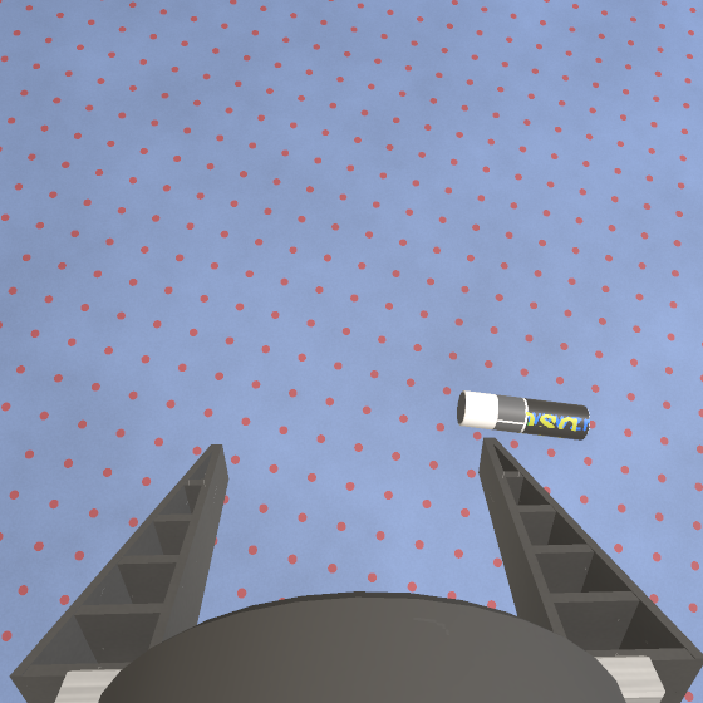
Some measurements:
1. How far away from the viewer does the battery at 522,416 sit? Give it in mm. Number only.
213
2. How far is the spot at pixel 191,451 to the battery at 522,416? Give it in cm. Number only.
13.1
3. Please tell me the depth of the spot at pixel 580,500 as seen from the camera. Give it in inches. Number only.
8.7
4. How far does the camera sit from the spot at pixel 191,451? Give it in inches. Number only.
8.5
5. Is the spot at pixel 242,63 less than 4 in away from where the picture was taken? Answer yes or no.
No.
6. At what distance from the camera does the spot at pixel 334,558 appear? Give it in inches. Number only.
8.2
